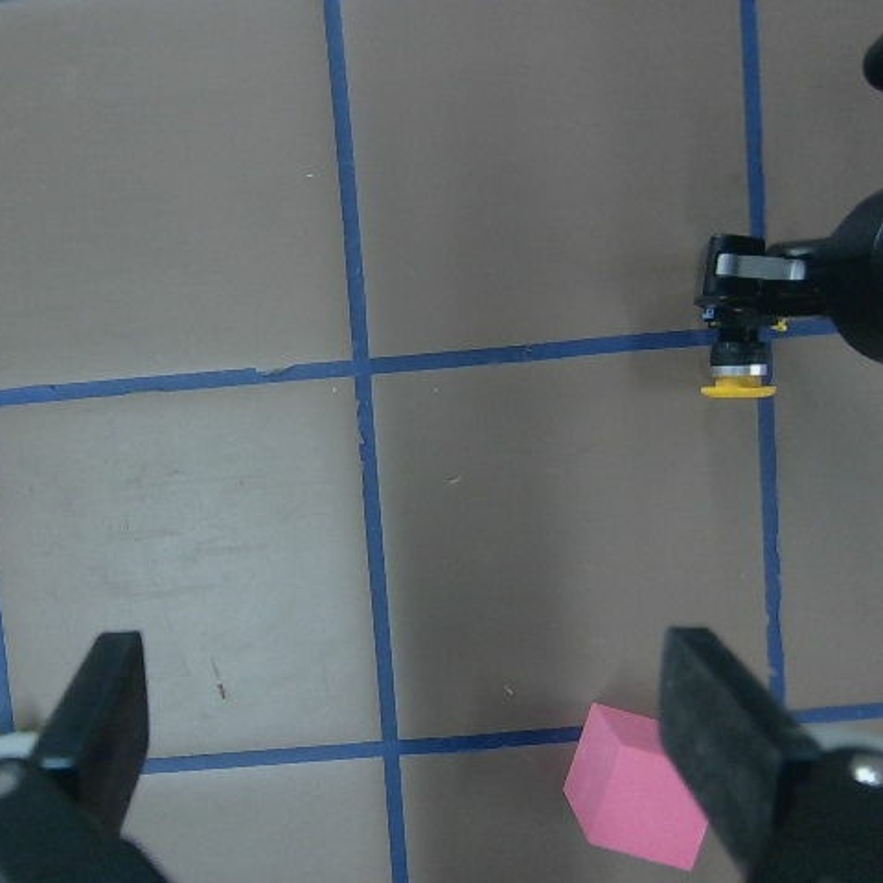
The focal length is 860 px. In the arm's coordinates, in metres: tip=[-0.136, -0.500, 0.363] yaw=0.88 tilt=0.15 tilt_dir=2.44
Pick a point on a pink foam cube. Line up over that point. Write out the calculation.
Pink foam cube: pixel (633, 808)
Spot straight below the gripper: (373, 470)
Gap right in the image ≈ 0.142 m
Gap up in the image ≈ -0.184 m
Image right, in the arm's axes = (cos(yaw), sin(yaw)) = (cos(0.88), sin(0.88)) = (0.637, 0.771)
Image up, in the arm's axes = (-sin(yaw), cos(yaw)) = (-0.771, 0.637)
Move = gap right × image right + gap up × image up = 0.142 × (0.637, 0.771) + (-0.184) × (-0.771, 0.637) = (0.232, -0.008) m
Goal = tip + move = (-0.136, -0.500) + (0.232, -0.008) = (0.096, -0.508) m
Distance to move = √(0.232² + (-0.008)²) = 0.232 m
Already lined up (within 0.02 m)? 0.232 ≥ 0.02, so no
